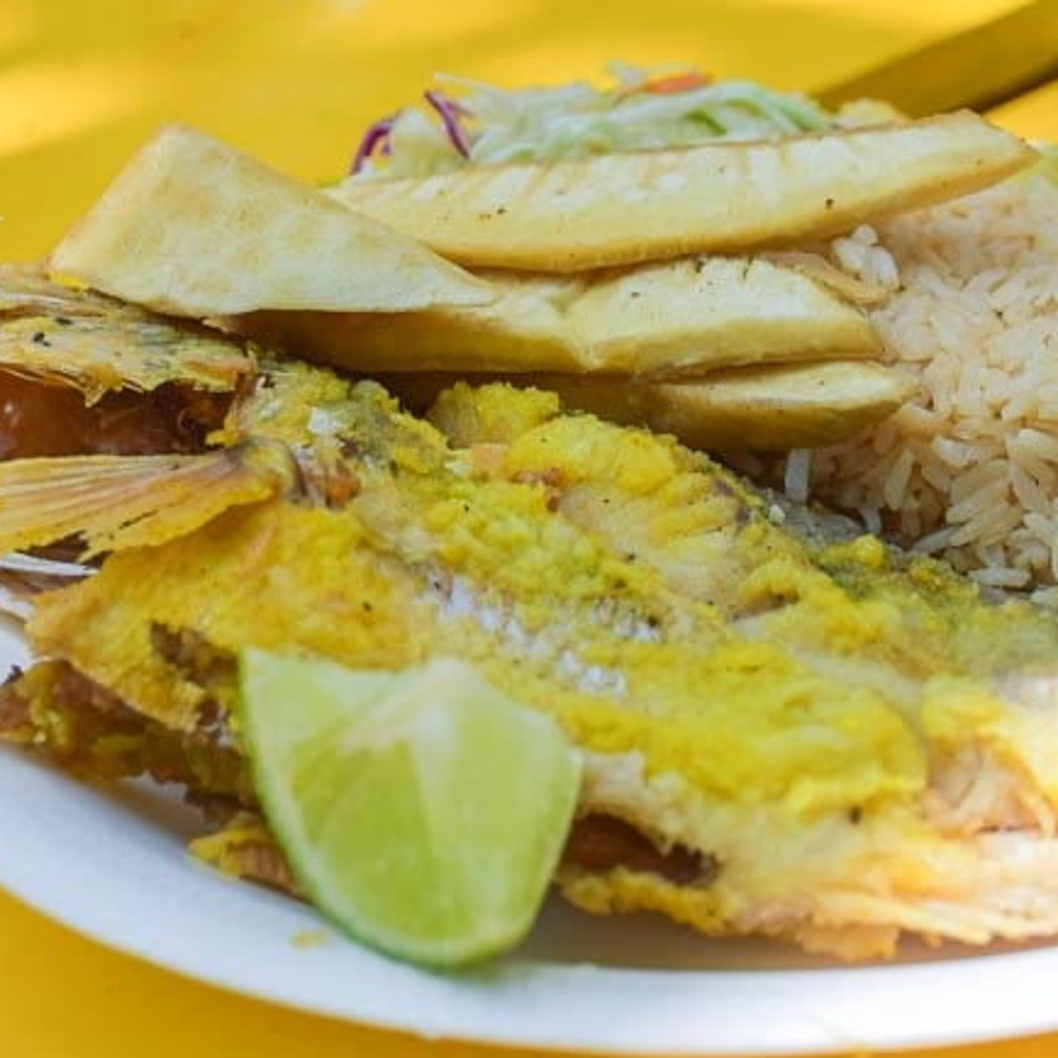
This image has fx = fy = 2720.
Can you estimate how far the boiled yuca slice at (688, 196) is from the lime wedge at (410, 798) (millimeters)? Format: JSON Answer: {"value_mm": 155}
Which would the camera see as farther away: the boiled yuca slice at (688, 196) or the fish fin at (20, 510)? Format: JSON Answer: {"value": "boiled yuca slice"}
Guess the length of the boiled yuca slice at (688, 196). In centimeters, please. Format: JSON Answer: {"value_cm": 12.2}
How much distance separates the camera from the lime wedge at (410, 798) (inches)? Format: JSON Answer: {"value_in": 13.9}
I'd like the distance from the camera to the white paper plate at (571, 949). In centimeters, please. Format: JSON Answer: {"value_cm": 36.9}
